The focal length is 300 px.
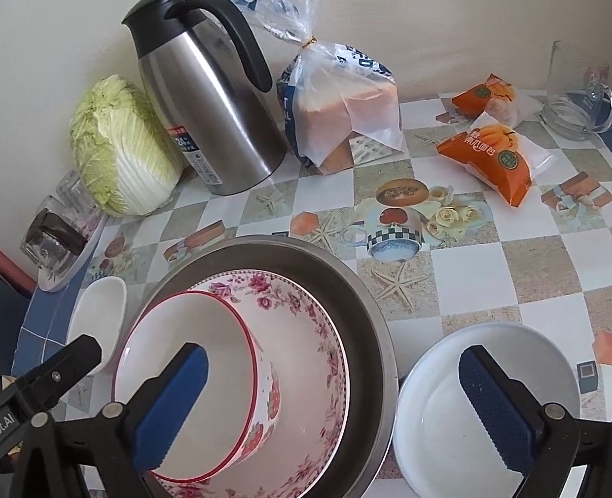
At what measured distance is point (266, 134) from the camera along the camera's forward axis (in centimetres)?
35.3

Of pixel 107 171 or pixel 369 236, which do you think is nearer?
pixel 369 236

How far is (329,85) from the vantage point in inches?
10.03

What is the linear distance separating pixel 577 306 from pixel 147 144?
498mm

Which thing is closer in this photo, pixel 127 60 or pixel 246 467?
pixel 246 467

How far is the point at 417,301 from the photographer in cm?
22.6

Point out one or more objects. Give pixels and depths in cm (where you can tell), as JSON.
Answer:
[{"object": "round table", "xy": [572, 284], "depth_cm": 17.8}, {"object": "white round plate", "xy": [449, 427], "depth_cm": 15.7}, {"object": "bagged bread loaf", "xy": [345, 106], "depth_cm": 25.5}, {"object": "glass mug", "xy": [577, 92]}]

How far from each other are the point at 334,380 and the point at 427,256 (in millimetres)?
136

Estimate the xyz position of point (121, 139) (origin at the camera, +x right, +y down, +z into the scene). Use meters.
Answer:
(-0.235, -0.137, 0.312)

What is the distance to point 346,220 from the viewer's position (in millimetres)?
292

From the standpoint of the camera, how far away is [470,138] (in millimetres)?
253

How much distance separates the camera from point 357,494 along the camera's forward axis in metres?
0.113

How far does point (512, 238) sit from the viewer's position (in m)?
0.223

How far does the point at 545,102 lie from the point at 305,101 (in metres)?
0.322

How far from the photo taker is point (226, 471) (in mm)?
163

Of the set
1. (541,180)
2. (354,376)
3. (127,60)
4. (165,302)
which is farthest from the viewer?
(127,60)

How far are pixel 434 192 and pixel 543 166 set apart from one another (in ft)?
0.404

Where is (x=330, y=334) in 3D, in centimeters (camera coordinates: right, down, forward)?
(1.4, 5.1, 17.6)
